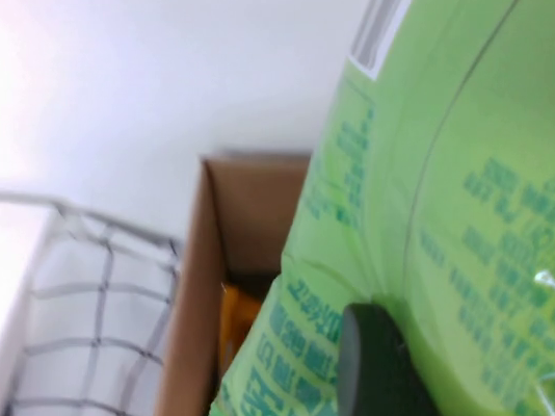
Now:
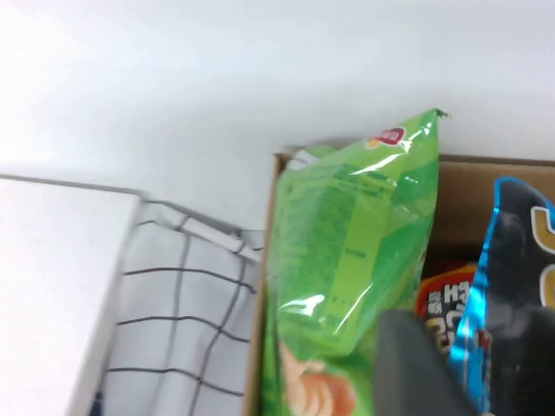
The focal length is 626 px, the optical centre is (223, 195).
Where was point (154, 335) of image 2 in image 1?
[70, 364]
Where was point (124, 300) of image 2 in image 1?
[34, 325]
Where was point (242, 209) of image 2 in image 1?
[172, 219]
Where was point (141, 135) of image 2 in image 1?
[48, 136]
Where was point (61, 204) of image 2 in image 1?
out of view
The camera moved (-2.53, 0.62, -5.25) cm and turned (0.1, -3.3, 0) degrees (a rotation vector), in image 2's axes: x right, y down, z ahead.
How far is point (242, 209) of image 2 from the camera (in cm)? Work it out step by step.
Same point in image 1: (172, 219)
Lens distortion: small
Without the rotation = (172, 219) rotated by (-0.1, 3.3, 0) degrees = (208, 220)
Shift in x = 208 - 242 = -34 px
Pixels from centre = 208 - 223 = -15 px
Depth = (focal length * move right - pixels from centre * move ahead) / shift = (626 * (-2.53) - (-15) * (-5.25)) / (-34) = (-1583.78 - 78.75) / (-34) = -1662.53 / (-34) = 48.9 cm
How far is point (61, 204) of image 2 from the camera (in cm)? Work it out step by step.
Same point in image 1: out of view, so can't triangulate
Depth by eye: about 51.4 cm
